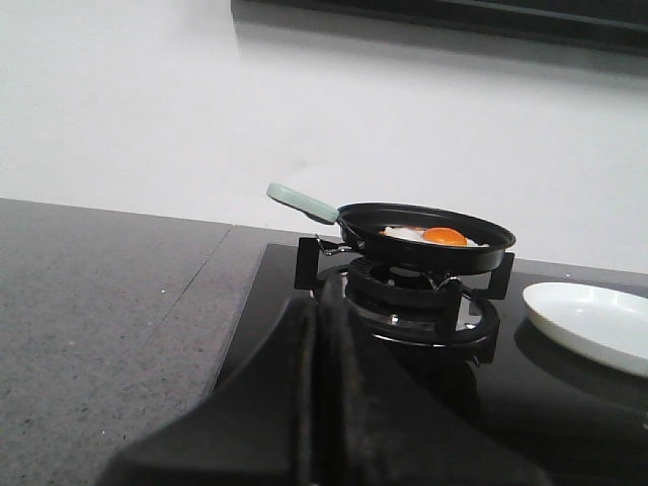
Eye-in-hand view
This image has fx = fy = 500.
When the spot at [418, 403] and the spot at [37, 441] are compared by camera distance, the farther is the spot at [37, 441].
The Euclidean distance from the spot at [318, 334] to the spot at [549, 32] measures 0.678 meters.
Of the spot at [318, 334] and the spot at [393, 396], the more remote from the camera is the spot at [318, 334].
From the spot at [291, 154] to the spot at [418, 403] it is 0.667 meters.
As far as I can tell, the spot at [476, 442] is 0.063 meters from the camera.
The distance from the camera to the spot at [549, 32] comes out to 0.660 meters.
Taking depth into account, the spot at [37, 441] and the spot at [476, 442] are 0.268 meters apart.
